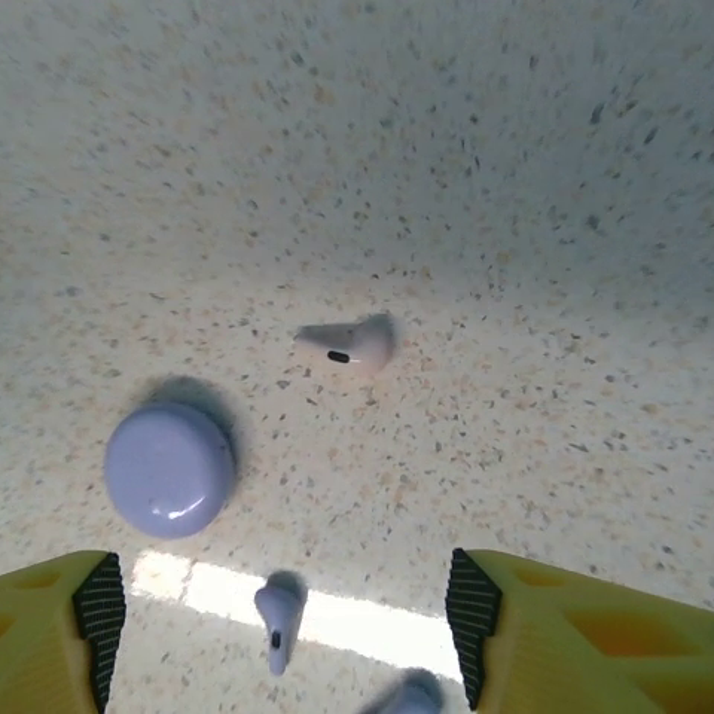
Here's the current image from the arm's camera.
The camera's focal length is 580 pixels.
To drag the lilac case at (170, 469) away from the centre of the photo, which way should it be pulled, left or right? Answer in JSON. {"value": "left"}
If a scanner read this picture from top to bottom, which of the pale pink earbud at (345, 344) or the lilac earbud at (277, 613) would get scanned last? Answer in JSON. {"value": "the lilac earbud"}
Would the lilac case at (170, 469) survive a crop that discards the left half of the image? Answer in JSON. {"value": "no"}
If you scatter-plot the objects' pixel coordinates on matplotlib's default y-up axes without inverting them, which of the lilac earbud at (277, 613) or the pale pink earbud at (345, 344) is plotted lower? Answer in JSON. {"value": "the pale pink earbud"}
